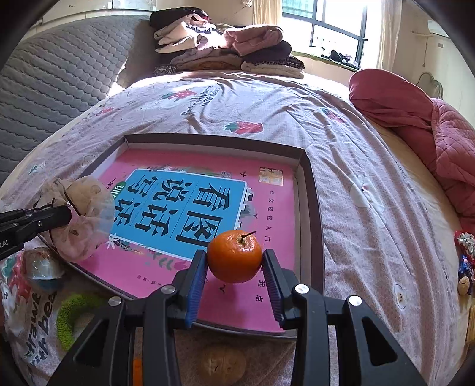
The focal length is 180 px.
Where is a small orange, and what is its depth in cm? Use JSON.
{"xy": [234, 257], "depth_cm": 10.8}
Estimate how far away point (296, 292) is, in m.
0.072
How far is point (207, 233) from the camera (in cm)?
17.1
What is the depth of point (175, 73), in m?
0.907
